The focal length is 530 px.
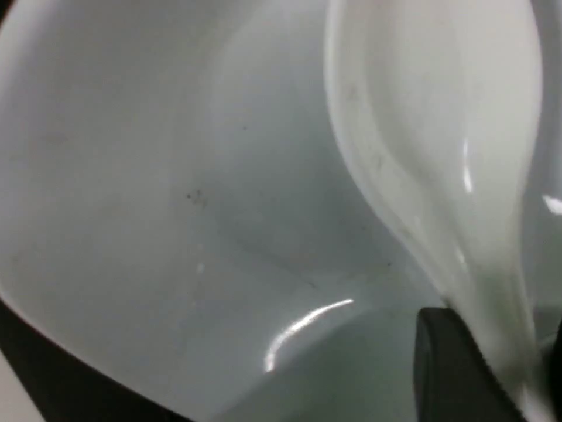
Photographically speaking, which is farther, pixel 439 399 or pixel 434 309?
pixel 434 309

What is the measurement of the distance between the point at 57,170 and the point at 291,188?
0.054 meters

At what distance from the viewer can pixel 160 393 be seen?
137 millimetres

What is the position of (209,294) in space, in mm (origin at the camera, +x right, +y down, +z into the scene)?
(-18, 21, 133)

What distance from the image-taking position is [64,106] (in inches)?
4.66

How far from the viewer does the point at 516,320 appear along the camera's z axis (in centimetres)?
11.6

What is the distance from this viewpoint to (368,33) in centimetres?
11.8

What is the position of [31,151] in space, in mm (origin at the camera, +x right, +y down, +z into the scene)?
(-55, -13, 119)

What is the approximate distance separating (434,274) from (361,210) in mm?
23

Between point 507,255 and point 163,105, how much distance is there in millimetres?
85

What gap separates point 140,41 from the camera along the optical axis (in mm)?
117

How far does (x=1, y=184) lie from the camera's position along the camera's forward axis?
12.0 cm

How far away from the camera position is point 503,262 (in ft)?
0.386

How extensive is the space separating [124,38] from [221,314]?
0.068 metres

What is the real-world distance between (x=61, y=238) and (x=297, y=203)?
0.182 feet

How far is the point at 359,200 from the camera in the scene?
0.422 feet

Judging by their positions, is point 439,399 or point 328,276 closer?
point 439,399

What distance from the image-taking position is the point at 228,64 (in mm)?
122

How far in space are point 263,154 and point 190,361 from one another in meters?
0.056

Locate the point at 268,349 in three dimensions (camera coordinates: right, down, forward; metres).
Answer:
(-0.003, 0.036, 0.136)

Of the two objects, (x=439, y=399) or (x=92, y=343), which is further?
(x=92, y=343)
